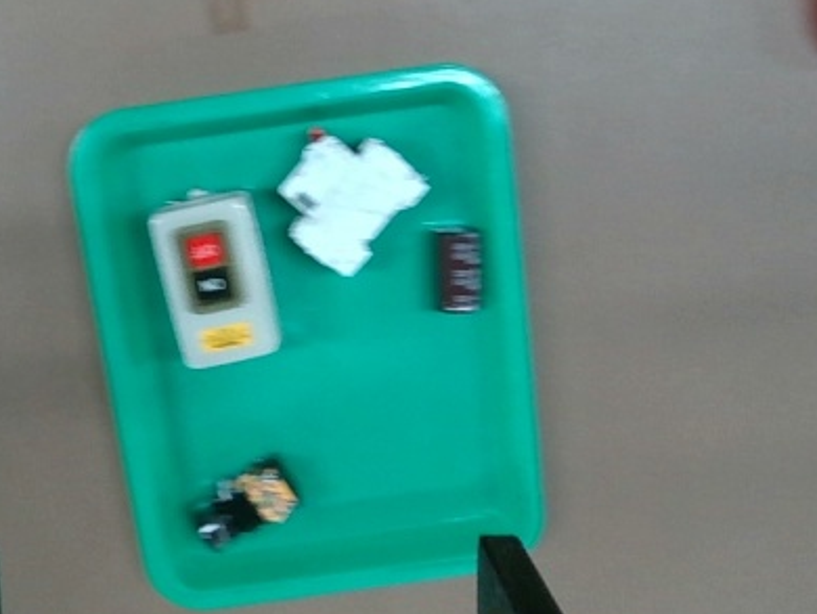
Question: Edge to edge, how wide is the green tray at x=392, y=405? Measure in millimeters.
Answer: 262 mm.

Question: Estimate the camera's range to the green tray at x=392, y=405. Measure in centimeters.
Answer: 54.0 cm.

